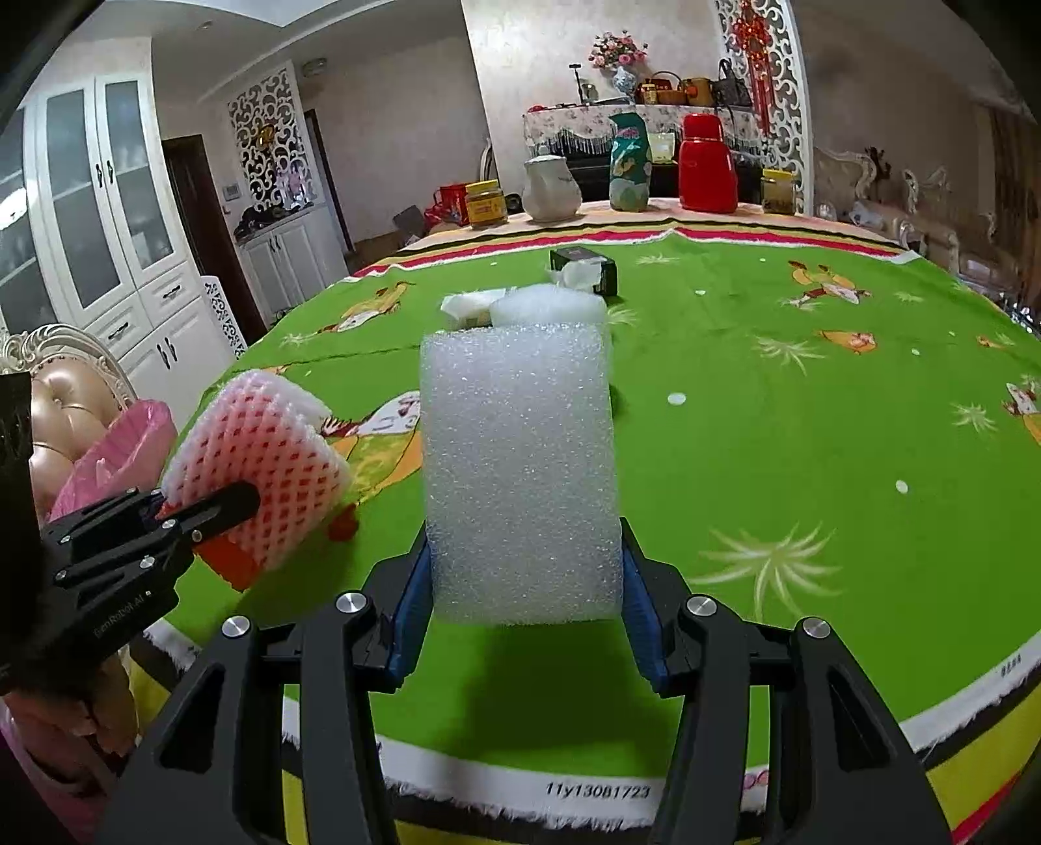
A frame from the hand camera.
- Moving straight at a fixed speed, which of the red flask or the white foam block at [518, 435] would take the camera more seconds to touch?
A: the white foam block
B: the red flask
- B
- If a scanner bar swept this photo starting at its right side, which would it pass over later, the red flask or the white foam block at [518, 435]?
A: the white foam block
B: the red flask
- A
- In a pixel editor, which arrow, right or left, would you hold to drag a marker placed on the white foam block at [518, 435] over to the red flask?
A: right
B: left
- A
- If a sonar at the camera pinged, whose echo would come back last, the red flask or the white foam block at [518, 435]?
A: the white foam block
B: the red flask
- B
